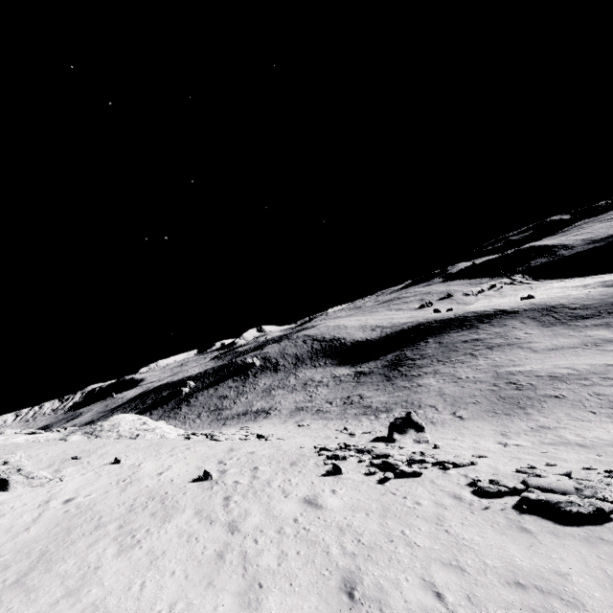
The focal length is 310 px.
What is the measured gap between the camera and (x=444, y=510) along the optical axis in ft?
36.1

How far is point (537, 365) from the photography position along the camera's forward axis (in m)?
37.1

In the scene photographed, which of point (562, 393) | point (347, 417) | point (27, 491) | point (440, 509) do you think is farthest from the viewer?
point (347, 417)

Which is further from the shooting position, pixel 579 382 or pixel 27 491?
pixel 579 382

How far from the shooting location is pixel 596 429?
20594 mm

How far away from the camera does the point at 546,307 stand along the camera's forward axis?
2477 inches

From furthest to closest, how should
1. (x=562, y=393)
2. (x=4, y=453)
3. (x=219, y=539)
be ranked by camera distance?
(x=562, y=393)
(x=4, y=453)
(x=219, y=539)

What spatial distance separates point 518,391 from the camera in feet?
99.5

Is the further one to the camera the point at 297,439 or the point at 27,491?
the point at 297,439

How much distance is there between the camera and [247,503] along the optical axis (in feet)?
41.8

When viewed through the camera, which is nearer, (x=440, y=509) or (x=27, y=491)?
(x=440, y=509)

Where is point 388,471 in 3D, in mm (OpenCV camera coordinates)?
(4116, 8305, 15406)

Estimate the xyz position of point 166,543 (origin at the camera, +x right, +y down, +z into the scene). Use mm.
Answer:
(-4761, 8043, 10398)

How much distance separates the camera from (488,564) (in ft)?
26.6

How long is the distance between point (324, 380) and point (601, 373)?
5092 centimetres

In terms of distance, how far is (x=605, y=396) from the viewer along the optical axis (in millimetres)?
24688

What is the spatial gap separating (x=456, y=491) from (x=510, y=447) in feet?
35.6

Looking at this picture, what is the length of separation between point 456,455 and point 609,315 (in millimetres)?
52185

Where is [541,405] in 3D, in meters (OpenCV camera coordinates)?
(20.16, 8.50, 26.28)

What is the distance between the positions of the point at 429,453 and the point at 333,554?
10058 millimetres

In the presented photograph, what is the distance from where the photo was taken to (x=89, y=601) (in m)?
8.05

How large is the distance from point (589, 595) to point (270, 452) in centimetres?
1718

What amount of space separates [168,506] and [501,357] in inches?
1819
